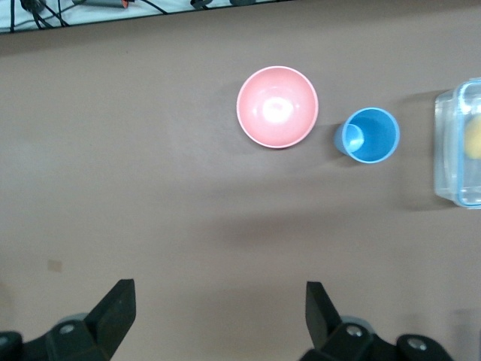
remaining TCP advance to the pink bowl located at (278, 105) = 38.5 cm
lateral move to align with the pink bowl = 8.0 cm right
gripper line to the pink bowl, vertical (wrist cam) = 15.4 cm up
